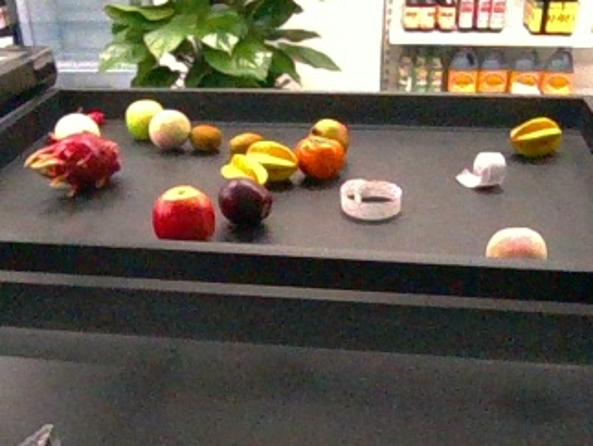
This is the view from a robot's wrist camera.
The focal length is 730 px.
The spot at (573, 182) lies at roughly 124cm from the camera.
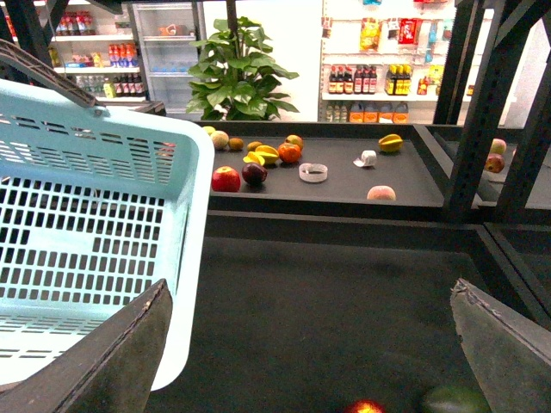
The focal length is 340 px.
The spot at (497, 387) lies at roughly 8cm from the camera.
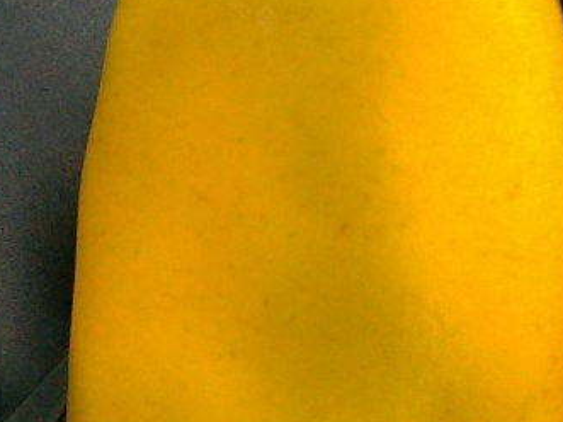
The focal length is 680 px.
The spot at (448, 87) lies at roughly 6cm from the camera.
